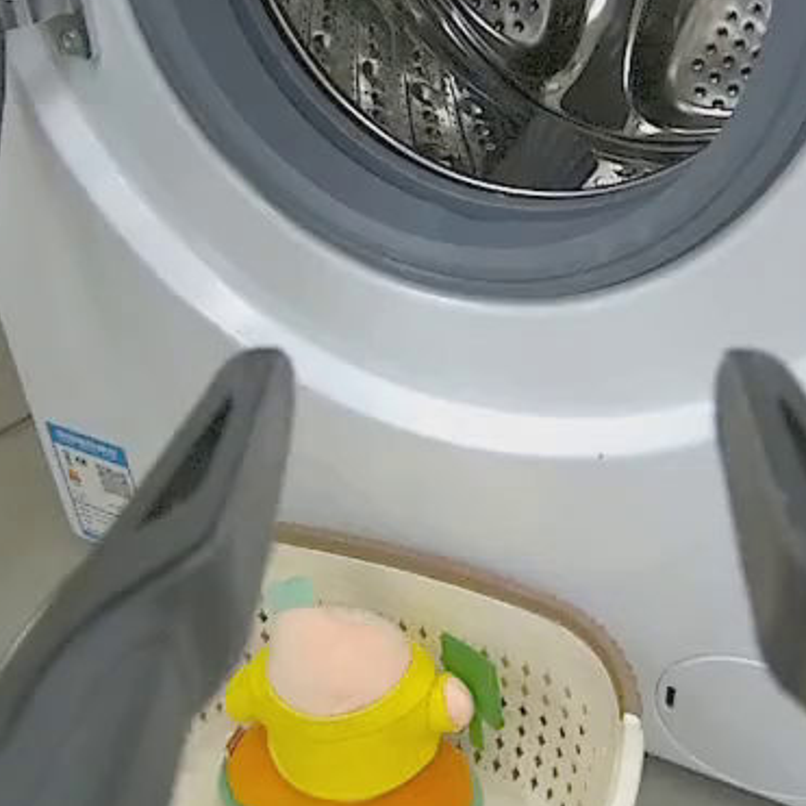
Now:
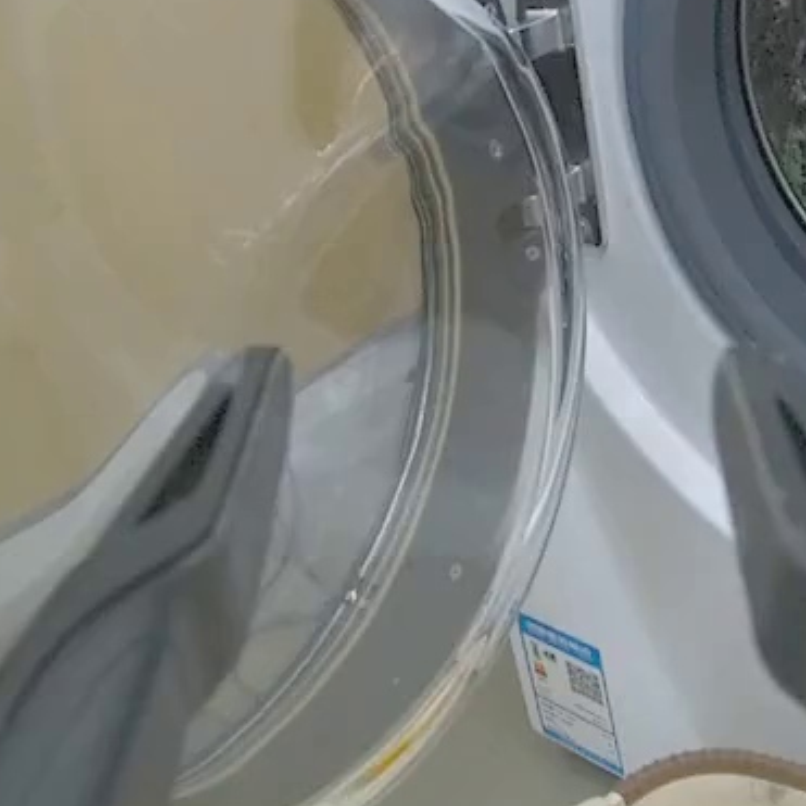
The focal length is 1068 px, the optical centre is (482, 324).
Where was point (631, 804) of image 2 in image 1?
hidden
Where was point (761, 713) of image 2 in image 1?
hidden
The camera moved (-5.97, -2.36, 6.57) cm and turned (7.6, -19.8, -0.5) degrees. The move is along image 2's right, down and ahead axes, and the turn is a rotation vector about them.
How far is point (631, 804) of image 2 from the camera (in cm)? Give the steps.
In image 1: hidden, so can't triangulate
Depth by eye ~ 54.3 cm
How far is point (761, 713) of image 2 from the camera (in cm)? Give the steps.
In image 1: hidden, so can't triangulate
Depth by eye ~ 57.6 cm
